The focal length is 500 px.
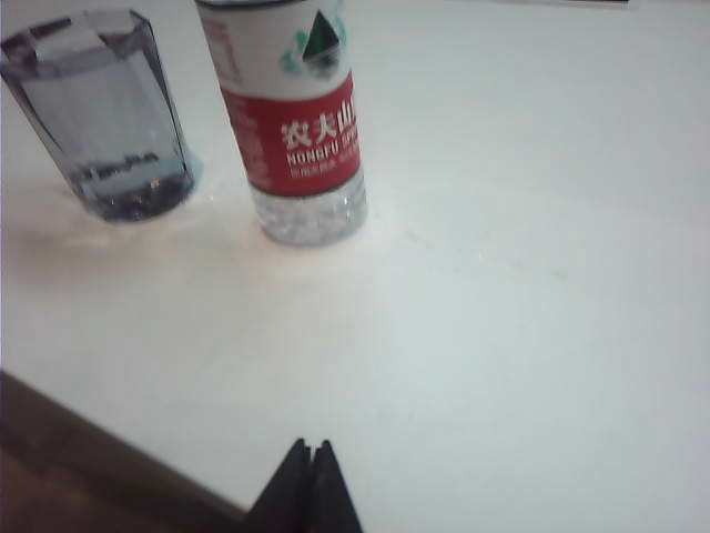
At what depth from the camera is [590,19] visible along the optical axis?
482mm

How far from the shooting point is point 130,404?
8.27 inches

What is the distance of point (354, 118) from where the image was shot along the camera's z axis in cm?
24.7

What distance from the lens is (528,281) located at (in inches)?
9.45

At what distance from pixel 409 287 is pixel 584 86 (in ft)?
0.811

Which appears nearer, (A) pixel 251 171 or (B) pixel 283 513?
(B) pixel 283 513

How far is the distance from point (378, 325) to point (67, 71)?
18.8 centimetres

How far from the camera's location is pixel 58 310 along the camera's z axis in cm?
25.7

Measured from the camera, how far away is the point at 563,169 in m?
0.306

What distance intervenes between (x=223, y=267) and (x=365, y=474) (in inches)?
5.47

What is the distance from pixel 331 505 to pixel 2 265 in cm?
29.6

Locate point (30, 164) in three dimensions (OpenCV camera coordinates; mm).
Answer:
(-248, -75, 379)

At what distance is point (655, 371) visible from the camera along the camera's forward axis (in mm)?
198

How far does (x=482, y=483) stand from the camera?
172mm

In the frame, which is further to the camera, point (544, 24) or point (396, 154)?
point (544, 24)

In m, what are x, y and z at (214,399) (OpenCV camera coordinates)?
(-0.060, 0.055, 0.208)

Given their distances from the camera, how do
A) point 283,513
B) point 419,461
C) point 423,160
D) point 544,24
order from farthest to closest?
point 544,24 > point 423,160 > point 419,461 > point 283,513

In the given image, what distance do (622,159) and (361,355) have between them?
0.685 ft

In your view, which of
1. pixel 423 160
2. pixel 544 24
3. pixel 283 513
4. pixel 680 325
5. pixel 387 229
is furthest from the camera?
pixel 544 24

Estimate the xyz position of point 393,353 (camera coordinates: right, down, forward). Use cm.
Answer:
(1.4, 3.8, 21.6)

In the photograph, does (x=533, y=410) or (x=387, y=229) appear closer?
(x=533, y=410)

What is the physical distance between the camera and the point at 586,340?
21.2cm

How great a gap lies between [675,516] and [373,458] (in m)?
0.098
